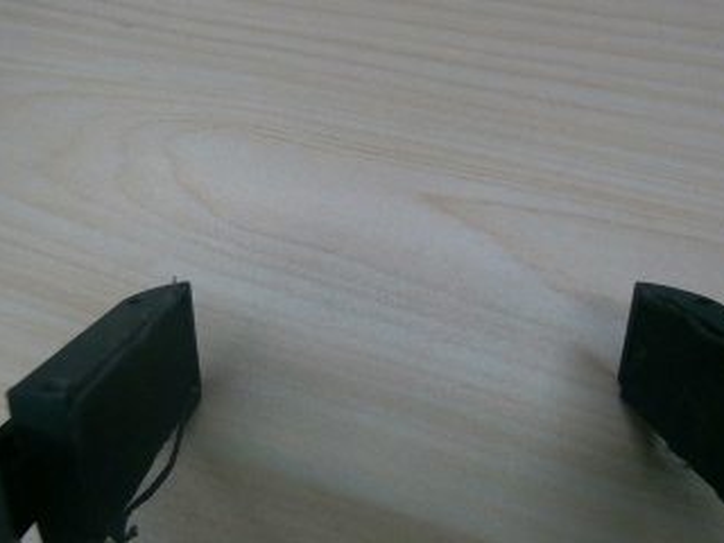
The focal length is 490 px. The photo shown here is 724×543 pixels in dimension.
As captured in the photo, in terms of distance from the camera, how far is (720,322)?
7.1 cm

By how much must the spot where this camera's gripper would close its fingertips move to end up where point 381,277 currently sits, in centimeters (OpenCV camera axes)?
(-0.5, -0.5, 0.0)

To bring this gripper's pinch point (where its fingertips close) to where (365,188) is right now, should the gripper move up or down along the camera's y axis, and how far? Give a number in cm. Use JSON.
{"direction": "up", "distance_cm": 2.7}

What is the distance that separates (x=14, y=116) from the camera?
13.8 centimetres

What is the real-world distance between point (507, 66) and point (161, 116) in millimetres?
101

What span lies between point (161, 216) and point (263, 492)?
6.9cm

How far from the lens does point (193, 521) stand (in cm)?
8.9

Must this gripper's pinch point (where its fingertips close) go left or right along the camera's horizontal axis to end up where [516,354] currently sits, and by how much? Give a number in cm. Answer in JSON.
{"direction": "right", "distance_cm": 2.3}

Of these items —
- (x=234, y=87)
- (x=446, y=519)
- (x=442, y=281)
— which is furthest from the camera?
(x=234, y=87)

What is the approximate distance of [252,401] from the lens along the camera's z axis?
9.9cm

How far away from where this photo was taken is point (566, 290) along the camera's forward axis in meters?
0.110

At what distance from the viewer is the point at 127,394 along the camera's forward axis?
0.065 metres

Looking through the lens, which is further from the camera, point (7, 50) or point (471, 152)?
point (7, 50)

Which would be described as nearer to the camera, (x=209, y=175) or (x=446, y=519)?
(x=446, y=519)

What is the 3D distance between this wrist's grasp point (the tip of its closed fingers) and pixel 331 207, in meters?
0.030

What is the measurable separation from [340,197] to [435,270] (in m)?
0.030

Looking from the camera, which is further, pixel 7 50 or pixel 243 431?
pixel 7 50

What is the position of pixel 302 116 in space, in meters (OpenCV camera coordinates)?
(-0.017, -0.043, 0.136)

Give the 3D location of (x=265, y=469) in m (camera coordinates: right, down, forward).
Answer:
(-0.018, 0.037, 0.093)

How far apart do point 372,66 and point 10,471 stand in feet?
0.428

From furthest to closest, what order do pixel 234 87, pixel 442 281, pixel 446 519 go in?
pixel 234 87
pixel 442 281
pixel 446 519

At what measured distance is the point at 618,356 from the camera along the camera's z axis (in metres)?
0.103

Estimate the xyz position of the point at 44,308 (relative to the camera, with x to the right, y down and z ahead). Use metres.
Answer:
(-0.071, 0.008, 0.109)

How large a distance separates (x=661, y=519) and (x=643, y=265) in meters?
0.054

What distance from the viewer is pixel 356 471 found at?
0.304 feet

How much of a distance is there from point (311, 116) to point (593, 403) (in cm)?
10.0

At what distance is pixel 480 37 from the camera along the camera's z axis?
152 millimetres
